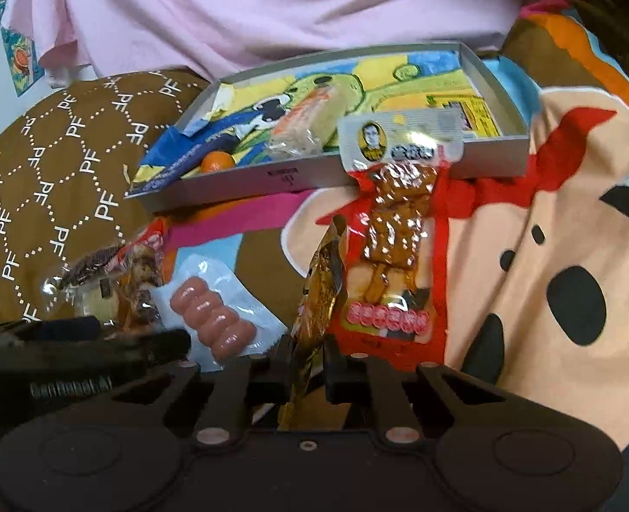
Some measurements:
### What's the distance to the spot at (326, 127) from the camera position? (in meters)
I'd estimate 0.226 m.

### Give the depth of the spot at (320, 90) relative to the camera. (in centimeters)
It's about 28.2 cm away.

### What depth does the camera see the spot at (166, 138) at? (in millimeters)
Depth: 326 mm.

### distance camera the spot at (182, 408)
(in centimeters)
Roughly 6.7 cm from the viewpoint.

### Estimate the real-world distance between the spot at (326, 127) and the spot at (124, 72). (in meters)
approx 0.432 m

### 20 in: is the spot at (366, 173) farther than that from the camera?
No

